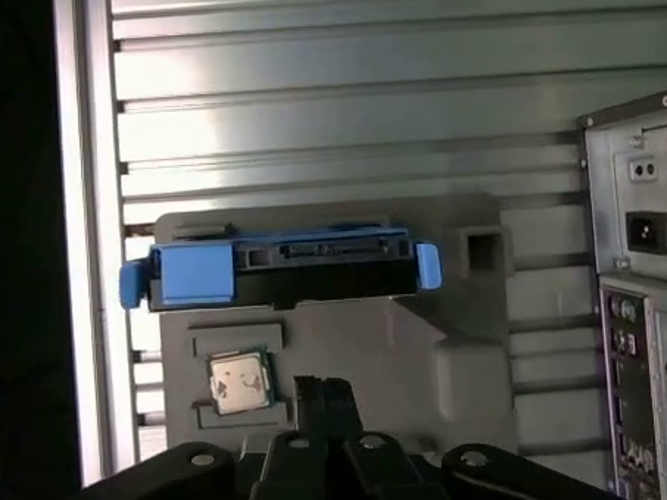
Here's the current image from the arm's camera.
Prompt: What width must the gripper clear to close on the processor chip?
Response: 3.4 cm

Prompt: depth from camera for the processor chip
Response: 34.7 cm

